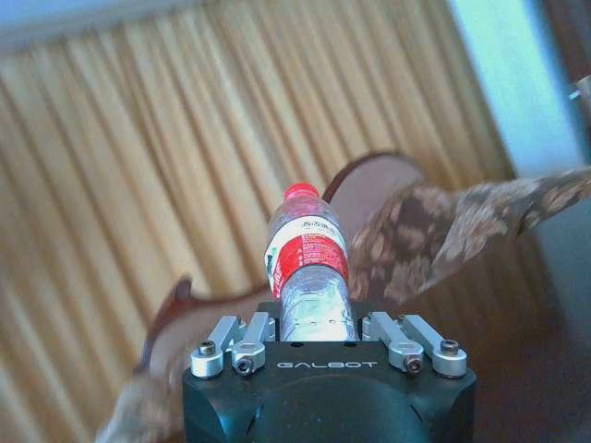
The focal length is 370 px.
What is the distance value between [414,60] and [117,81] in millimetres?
1995

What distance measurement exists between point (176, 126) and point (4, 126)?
2.849ft

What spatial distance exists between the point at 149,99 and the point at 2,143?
2.560 ft

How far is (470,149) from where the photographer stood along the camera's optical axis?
8.972 ft

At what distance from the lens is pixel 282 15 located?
7.783 ft

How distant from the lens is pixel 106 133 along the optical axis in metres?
2.037

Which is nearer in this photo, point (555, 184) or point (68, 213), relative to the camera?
point (555, 184)

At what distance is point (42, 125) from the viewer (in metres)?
1.946

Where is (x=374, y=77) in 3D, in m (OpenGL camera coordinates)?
(0.535, 1.040, -2.533)

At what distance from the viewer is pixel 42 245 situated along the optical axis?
192.2cm

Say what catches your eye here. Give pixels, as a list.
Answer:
- bottle (309, 268)

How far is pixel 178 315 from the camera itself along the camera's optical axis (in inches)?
62.11

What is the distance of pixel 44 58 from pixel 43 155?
0.533 meters

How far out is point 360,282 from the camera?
1.507m

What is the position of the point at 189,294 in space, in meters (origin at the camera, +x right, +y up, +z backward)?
(-0.479, -0.303, -1.609)

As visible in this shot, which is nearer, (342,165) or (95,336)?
(95,336)

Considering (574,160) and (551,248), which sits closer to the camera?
(551,248)

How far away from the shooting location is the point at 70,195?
197.2 centimetres
